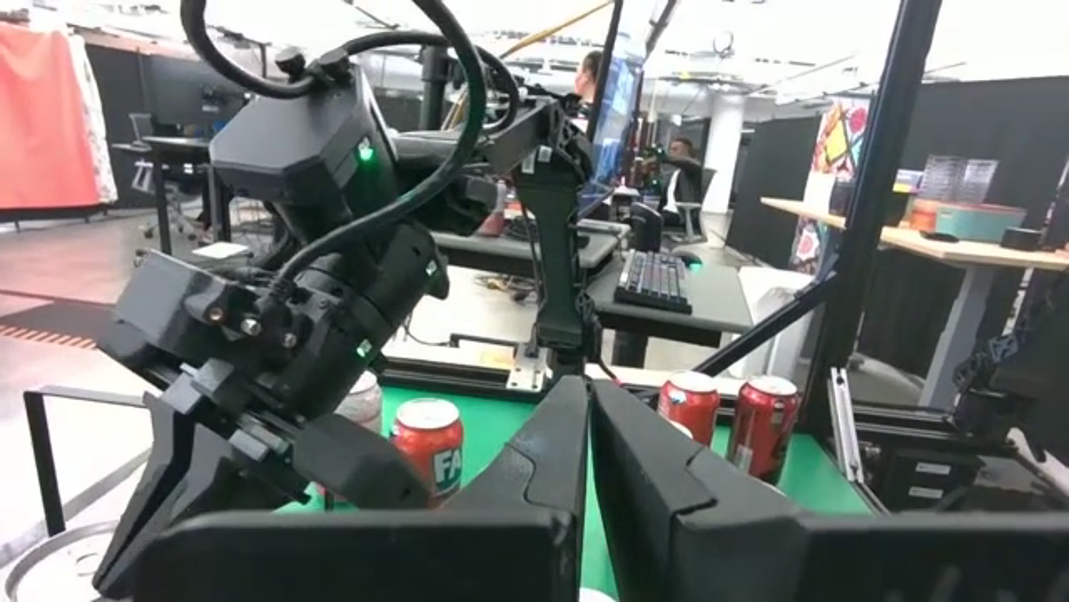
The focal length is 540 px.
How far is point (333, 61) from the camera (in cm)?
22.9
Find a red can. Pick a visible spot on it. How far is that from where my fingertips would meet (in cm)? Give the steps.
Where the fingertips would meet: at (589, 401), depth ≈ 11.0 cm
Red can: at (765, 408), depth ≈ 59.6 cm
Forward = object depth - fingertip depth = 59.6 - 11.0 = 48.6 cm
Right of the fingertips ≈ 24.0 cm
Down from the fingertips ≈ 9.4 cm
Straight-line distance = √(forward² + right² + down²) = √(48.6² + 24.0² + 9.4²) = 55.0 cm
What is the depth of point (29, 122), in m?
4.108
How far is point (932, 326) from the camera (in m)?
3.031
